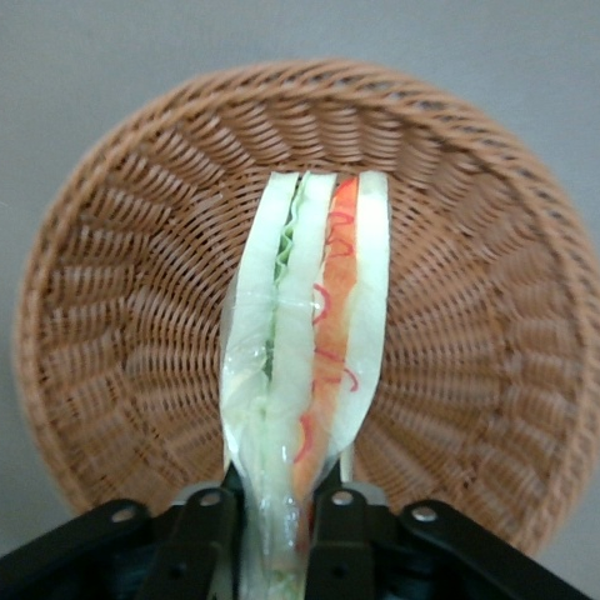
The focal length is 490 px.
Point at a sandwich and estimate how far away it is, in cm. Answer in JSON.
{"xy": [305, 339], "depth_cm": 15.2}
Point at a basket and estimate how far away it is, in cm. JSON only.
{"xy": [113, 314], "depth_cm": 27.5}
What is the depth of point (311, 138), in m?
0.240
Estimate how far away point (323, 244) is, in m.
0.168
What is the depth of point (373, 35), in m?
0.256
